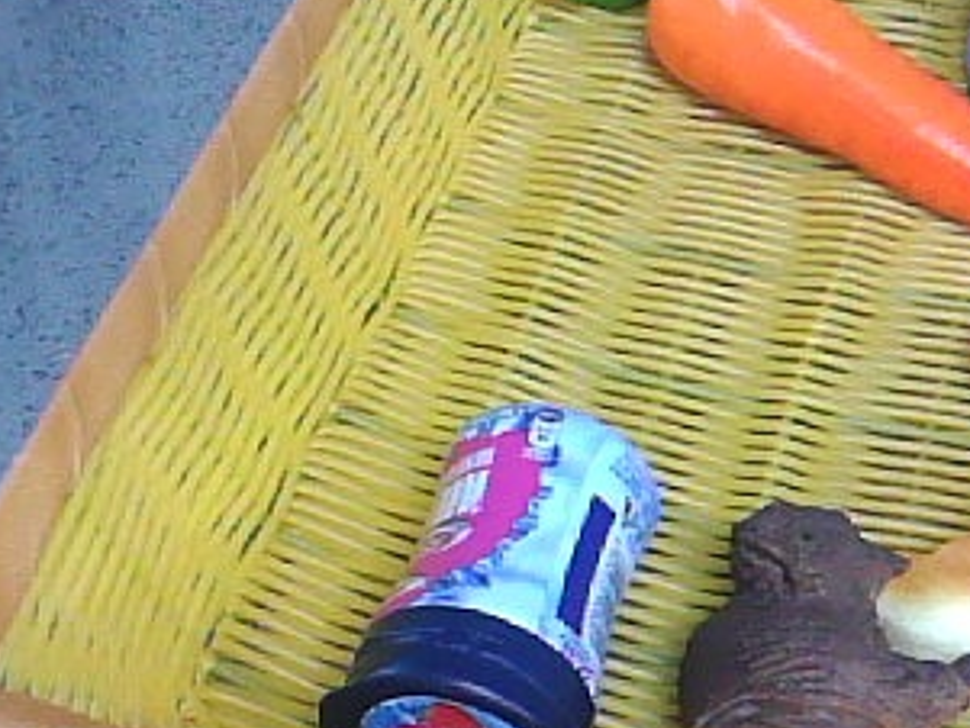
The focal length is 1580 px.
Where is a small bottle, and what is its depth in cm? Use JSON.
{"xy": [462, 707], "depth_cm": 28.6}
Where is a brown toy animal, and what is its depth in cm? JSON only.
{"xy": [797, 700], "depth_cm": 31.3}
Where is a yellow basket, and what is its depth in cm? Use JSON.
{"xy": [455, 207], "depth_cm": 43.9}
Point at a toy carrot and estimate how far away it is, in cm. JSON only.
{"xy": [742, 24], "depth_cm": 44.6}
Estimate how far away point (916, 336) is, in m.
0.41
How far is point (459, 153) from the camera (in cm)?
44.6
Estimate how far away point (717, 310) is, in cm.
41.9
